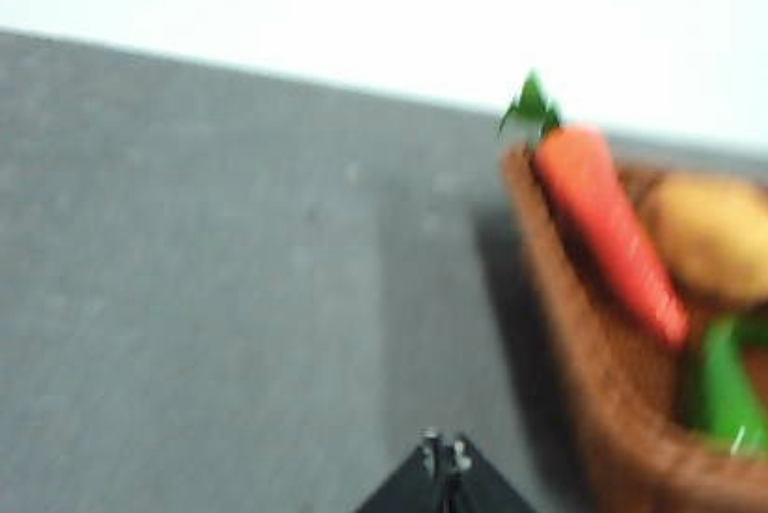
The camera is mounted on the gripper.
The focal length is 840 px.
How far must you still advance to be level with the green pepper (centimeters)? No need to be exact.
~19 cm.
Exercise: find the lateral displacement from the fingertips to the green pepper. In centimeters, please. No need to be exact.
Right by 11 cm.
